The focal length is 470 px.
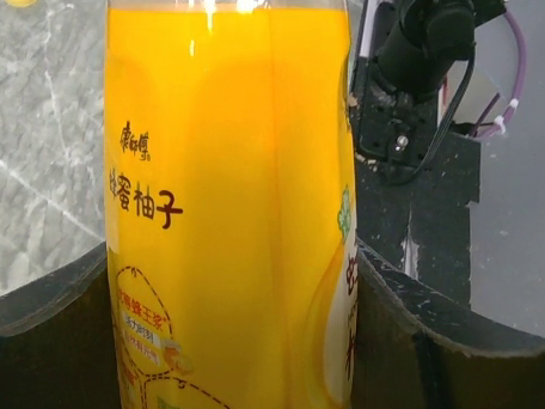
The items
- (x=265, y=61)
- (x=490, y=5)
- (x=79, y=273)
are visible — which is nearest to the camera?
(x=265, y=61)

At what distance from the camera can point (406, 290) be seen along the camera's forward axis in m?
0.097

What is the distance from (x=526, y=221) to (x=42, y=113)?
41.7 cm

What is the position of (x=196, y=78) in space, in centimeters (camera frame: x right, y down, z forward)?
(-1.2, -2.0, 7.2)

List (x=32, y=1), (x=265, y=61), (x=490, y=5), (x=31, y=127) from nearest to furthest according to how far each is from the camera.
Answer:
(x=265, y=61) < (x=490, y=5) < (x=31, y=127) < (x=32, y=1)

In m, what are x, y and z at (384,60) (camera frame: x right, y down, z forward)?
(0.101, -0.130, 0.419)

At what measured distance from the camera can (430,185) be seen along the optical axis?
0.402m

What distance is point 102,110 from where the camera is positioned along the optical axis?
38.7 centimetres

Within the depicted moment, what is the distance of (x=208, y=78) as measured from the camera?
0.072 m

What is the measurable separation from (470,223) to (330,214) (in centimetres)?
34.3

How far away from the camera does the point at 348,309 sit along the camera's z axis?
9.7 centimetres

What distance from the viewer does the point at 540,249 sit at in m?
0.393

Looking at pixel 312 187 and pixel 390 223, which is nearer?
pixel 312 187

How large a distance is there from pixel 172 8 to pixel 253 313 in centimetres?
5.3

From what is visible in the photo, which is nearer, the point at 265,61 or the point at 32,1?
the point at 265,61

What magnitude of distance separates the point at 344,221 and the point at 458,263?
0.315 m

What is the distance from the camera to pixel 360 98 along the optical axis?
430 mm

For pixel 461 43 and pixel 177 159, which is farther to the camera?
pixel 461 43

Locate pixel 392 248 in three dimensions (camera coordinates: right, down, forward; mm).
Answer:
(94, 34, 372)

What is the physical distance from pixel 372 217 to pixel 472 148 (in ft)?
0.418

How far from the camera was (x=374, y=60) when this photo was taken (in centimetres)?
44.0

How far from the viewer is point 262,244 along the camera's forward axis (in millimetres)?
80

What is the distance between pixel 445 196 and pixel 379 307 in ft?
1.095
